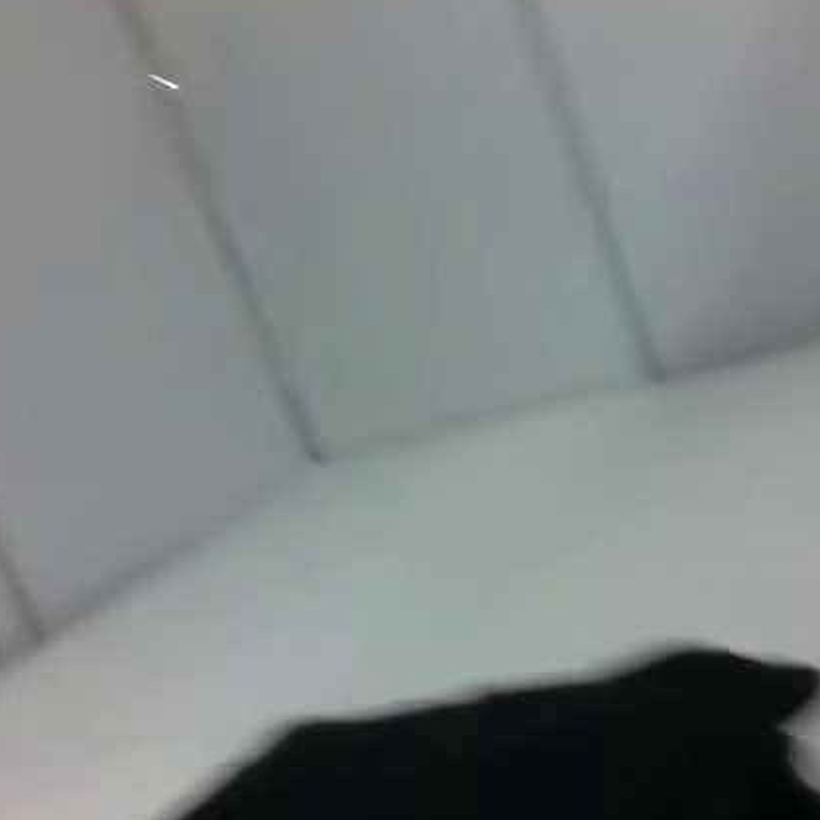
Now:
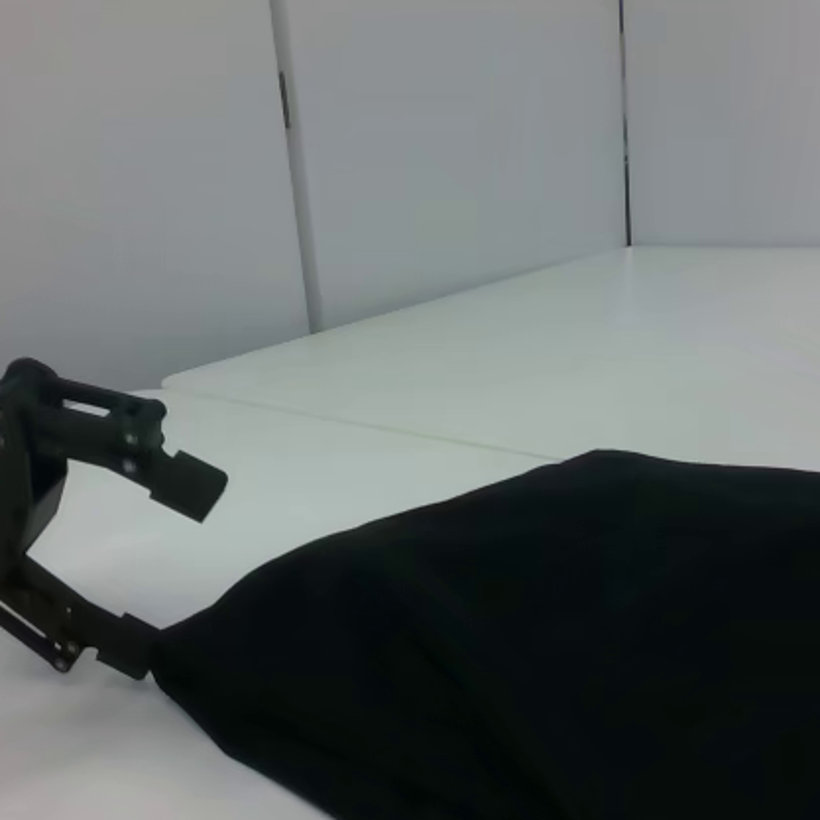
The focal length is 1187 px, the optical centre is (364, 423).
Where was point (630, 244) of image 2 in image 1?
[322, 461]
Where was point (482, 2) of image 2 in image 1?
[113, 292]
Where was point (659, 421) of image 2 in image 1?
[353, 655]
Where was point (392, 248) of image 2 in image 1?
[91, 537]
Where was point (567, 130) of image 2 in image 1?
[230, 379]
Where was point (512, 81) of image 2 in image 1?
[163, 352]
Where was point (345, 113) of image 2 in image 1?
[6, 427]
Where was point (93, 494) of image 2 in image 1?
out of view
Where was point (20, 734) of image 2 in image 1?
out of view
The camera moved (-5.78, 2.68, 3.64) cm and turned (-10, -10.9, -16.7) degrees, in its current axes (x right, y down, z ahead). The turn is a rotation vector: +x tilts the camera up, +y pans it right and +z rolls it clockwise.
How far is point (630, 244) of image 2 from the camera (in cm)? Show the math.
Match in image 1: (322, 461)
Lens distortion: small
With the camera's turn undone = (322, 461) rotated by (10, 10.9, 16.7) degrees = (569, 274)
Disparity in x = 569 - 630 = -61 px
Pixels from centre = 569 - 364 = 205 px
Depth = (focal length × move right - pixels from centre × move ahead) / disparity = (1187 × (-5.78) - 205 × 3.64) / (-61) = (-6860.86 - 746.2) / (-61) = -7607.06 / (-61) = 124.7 cm
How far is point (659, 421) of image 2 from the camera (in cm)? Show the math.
Match in image 1: (353, 655)
Lens distortion: small
With the camera's turn undone = (353, 655) rotated by (10, 10.9, 16.7) degrees = (540, 469)
Disparity in x = 540 - 659 = -119 px
Pixels from centre = 540 - 364 = 176 px
Depth = (focal length × move right - pixels from centre × move ahead) / disparity = (1187 × (-5.78) - 176 × 3.64) / (-119) = (-6860.86 - 640.64) / (-119) = -7501.5 / (-119) = 63.0 cm
